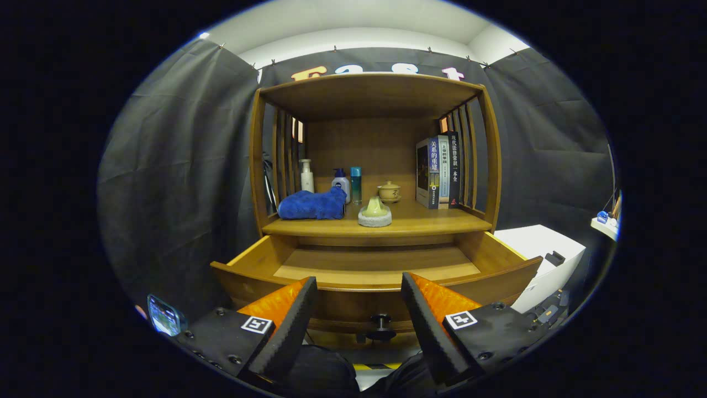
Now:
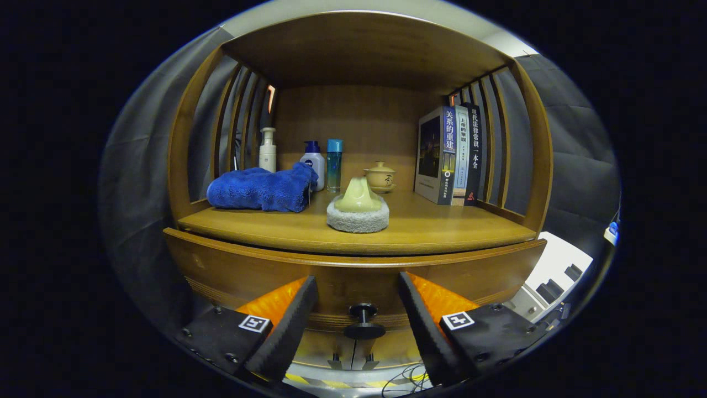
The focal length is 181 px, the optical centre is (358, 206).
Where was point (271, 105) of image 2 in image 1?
[301, 137]
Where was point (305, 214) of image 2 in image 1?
[344, 219]
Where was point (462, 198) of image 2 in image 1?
[446, 203]
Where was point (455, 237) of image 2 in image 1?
[427, 228]
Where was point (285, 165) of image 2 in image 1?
[319, 186]
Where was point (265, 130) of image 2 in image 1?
[303, 161]
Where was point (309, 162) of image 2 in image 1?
[339, 184]
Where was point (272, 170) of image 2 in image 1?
[312, 191]
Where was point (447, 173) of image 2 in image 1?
[434, 187]
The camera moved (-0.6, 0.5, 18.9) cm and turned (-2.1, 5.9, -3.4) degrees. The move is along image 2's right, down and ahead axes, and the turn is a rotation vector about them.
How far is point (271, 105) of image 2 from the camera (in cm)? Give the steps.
Match in image 1: (301, 137)
Lens distortion: too large to triangulate
Depth by eye: about 41.0 cm
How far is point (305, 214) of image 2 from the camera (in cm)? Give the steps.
Match in image 1: (344, 219)
Lens distortion: small
Corrected for the turn = (344, 219) rotated by (2.1, -5.9, 3.4) degrees = (325, 211)
Disparity in x = 325 - 305 = 20 px
Pixels from centre = 325 - 358 = -33 px
Depth = (focal length * move right - pixels from centre * move ahead) / disparity = (181 * (-0.6) - (-33) * 18.9) / 20 = (-108.6 - (-623.7)) / 20 = 515.1 / 20 = 25.8 cm
